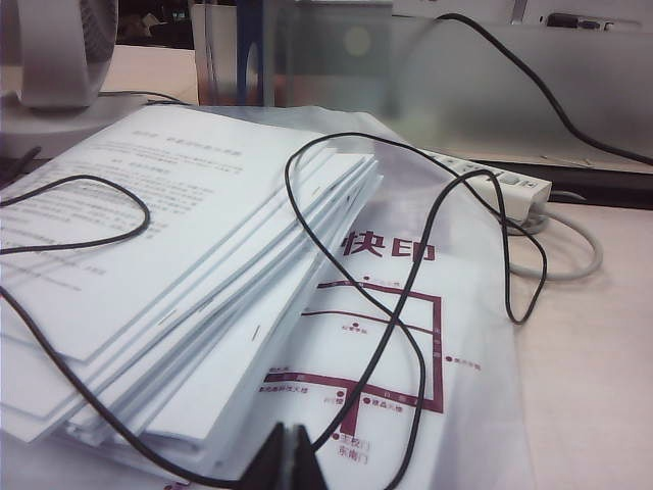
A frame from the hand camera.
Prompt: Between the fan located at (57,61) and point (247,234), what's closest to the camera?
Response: point (247,234)

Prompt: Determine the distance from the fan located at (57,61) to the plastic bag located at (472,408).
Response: 49.4 cm

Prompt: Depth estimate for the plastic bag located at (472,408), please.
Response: 25.4 cm

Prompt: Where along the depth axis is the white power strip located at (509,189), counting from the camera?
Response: 44.7 cm

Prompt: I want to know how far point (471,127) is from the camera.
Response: 64.5 cm

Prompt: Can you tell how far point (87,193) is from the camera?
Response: 31.5 cm

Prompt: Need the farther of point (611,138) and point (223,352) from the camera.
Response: point (611,138)

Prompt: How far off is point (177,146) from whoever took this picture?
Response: 38.9 cm

